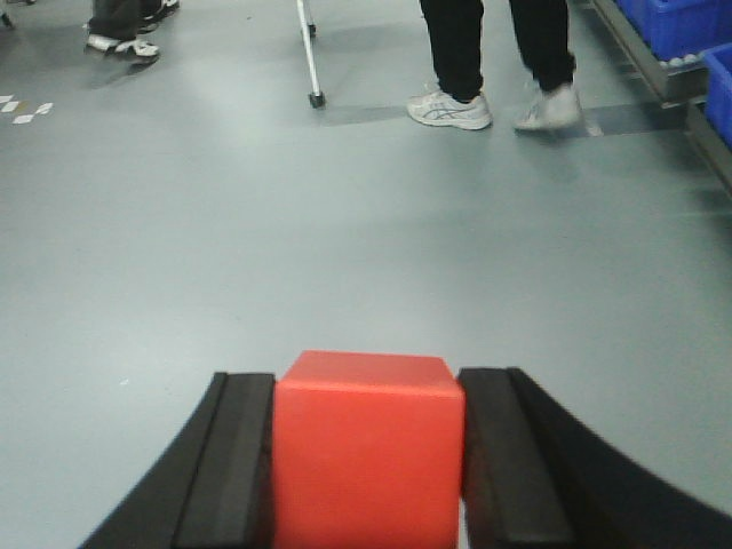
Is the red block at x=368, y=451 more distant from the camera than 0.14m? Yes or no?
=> no
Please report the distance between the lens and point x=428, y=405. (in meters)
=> I'd say 0.104m.
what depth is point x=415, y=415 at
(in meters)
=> I'd say 0.104m.
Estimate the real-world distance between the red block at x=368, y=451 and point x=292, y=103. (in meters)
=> I'd say 1.877m.
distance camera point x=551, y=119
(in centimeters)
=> I'd say 160.0cm.
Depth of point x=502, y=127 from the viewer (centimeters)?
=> I'd say 166.4cm.
